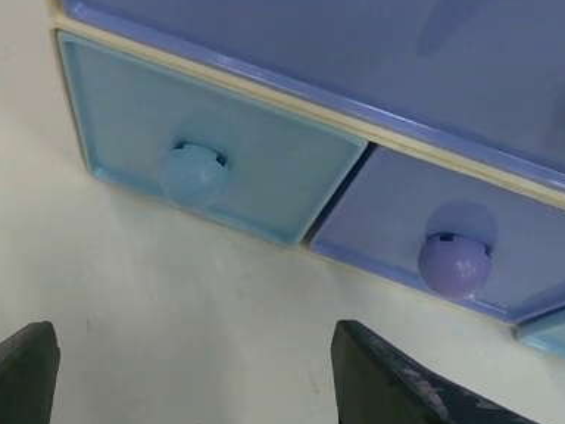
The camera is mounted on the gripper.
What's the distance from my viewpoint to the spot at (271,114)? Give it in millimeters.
Around 149 millimetres
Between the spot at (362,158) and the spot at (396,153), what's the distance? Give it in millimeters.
Around 10 millimetres
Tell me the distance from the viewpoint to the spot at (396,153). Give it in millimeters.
Around 151 millimetres
